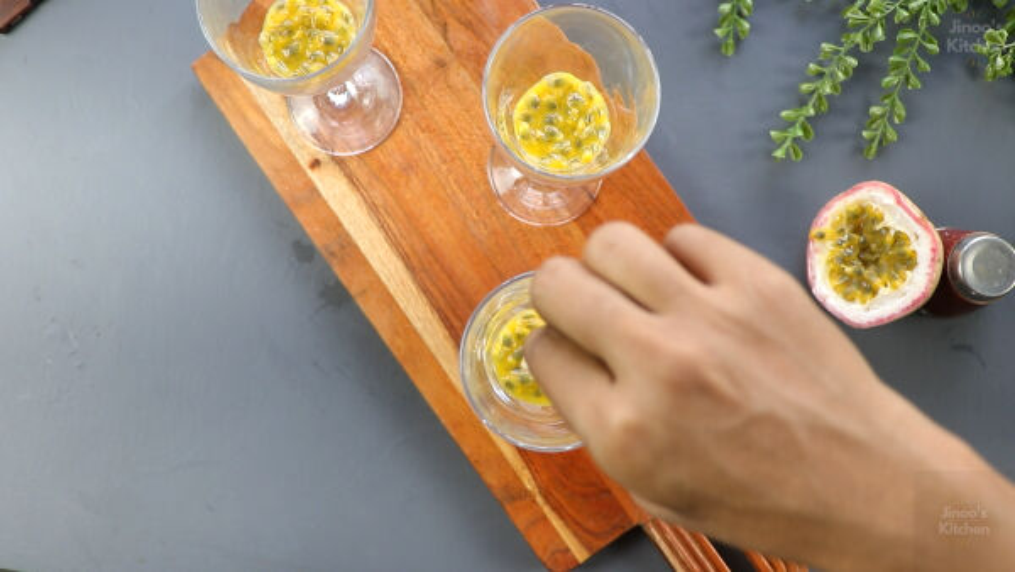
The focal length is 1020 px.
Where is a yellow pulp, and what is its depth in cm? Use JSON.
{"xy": [865, 253], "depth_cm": 47.4}
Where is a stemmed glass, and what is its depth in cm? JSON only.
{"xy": [486, 378], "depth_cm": 45.1}
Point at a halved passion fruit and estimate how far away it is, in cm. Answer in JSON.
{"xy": [872, 256], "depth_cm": 47.2}
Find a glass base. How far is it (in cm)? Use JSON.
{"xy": [352, 109], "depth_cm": 46.9}
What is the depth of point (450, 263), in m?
0.455
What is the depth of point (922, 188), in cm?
50.8
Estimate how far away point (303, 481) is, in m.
0.507
